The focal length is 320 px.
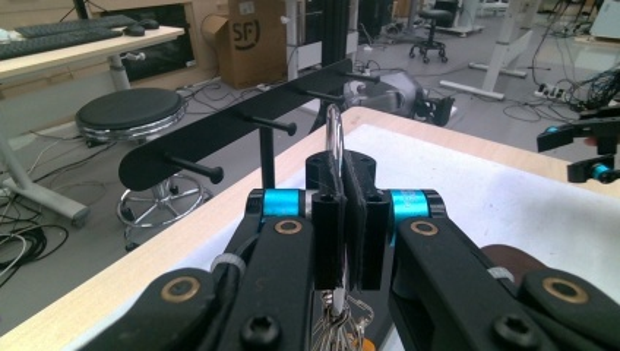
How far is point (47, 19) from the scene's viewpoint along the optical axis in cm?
169.9

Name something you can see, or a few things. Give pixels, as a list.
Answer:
- shiny metal key ring (335, 135)

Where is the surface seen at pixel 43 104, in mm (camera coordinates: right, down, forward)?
(-1152, -306, 1357)

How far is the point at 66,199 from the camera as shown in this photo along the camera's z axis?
1.31m

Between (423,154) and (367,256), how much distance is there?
1.601 ft

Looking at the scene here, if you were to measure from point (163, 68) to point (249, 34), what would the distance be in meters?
0.71

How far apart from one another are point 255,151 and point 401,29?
2.89 m

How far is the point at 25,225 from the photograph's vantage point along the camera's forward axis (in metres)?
1.27

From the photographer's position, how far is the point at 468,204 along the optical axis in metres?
0.43

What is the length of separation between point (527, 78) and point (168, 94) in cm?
296.1

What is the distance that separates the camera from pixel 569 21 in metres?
3.95

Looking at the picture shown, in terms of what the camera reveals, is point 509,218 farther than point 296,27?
No

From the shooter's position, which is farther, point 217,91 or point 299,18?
point 217,91

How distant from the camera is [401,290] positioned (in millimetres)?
76

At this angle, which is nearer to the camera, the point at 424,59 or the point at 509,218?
the point at 509,218

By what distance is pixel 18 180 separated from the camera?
1.33m

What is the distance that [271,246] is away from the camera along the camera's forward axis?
6.7cm

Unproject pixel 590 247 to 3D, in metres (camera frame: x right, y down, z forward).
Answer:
(0.326, 0.084, 0.367)
